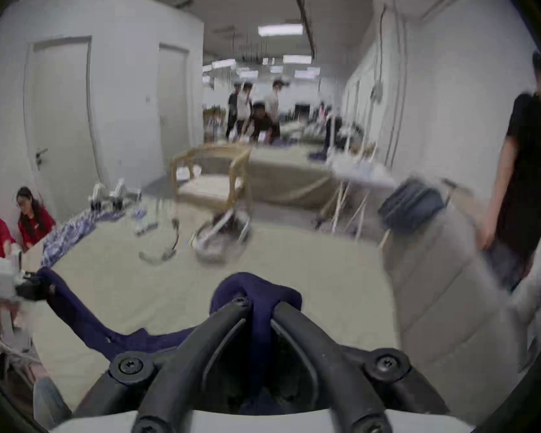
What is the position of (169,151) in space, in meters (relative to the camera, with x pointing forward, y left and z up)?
(2.905, 1.860, 1.193)

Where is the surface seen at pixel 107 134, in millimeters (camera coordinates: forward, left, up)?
(1566, 2094, 1050)

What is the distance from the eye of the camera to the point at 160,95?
2.24 meters

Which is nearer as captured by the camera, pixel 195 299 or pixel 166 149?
pixel 195 299

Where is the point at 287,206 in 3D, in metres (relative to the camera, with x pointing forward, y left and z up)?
(2.039, -0.187, 0.105)

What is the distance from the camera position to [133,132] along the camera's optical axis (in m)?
1.98

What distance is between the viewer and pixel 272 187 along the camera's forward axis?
1947 mm

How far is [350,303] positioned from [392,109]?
3344mm

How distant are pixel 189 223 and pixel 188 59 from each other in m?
3.63

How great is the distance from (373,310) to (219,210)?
1.08 m

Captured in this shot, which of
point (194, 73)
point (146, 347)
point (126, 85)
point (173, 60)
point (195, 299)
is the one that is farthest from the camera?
point (194, 73)

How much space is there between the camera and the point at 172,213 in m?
1.04

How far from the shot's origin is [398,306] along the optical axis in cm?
46.7

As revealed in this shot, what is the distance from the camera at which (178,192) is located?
1334 mm

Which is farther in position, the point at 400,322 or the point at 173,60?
the point at 173,60

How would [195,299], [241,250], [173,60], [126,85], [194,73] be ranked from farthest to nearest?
1. [194,73]
2. [173,60]
3. [126,85]
4. [241,250]
5. [195,299]

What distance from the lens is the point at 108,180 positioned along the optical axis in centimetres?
178.0

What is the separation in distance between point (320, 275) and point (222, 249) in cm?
41.9

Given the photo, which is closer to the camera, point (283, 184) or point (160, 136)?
point (283, 184)

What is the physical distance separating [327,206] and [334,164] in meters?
0.72

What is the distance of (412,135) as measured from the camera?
219.5 centimetres

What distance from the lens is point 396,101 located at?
2280 mm

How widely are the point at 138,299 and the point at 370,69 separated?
4.62 meters
